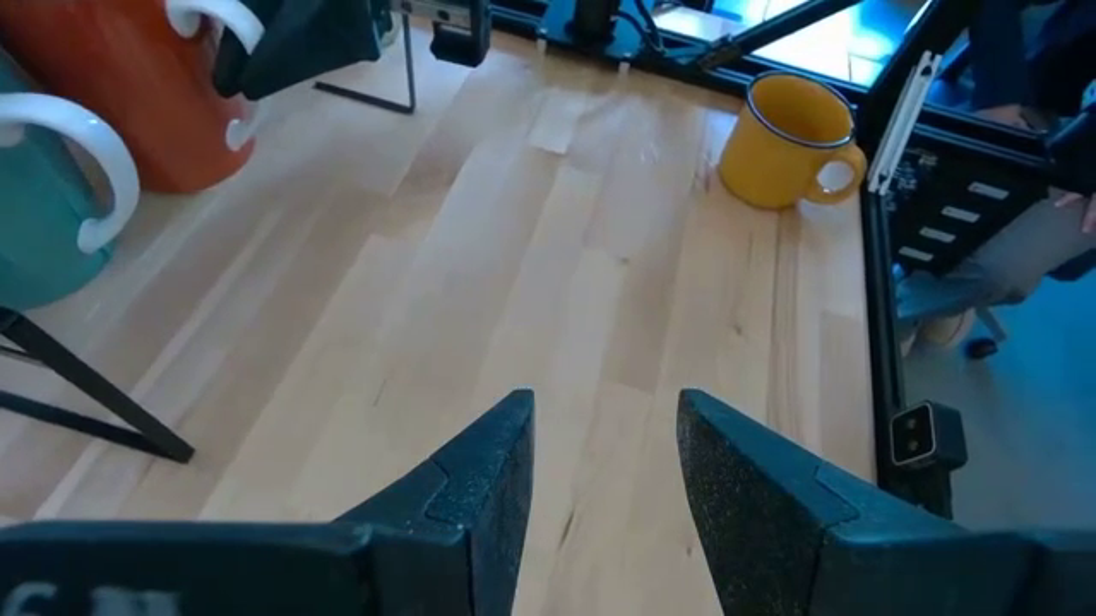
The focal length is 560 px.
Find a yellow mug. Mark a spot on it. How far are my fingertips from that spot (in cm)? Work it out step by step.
Where the fingertips would meet: at (604, 410), depth ~ 11.0 cm
Yellow mug: at (785, 141), depth ~ 52.6 cm
Ahead = object depth - fingertip depth = 52.6 - 11.0 = 41.6 cm
Right of the fingertips ~ 21.1 cm
Down from the fingertips ~ -18.4 cm
Total distance = sqrt(ahead**2 + right**2 + down**2) = sqrt(41.6**2 + 21.1**2 + (-18.4)**2) = 50.1 cm
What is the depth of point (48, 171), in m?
0.230
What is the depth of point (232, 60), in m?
0.260
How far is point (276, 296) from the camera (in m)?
0.464
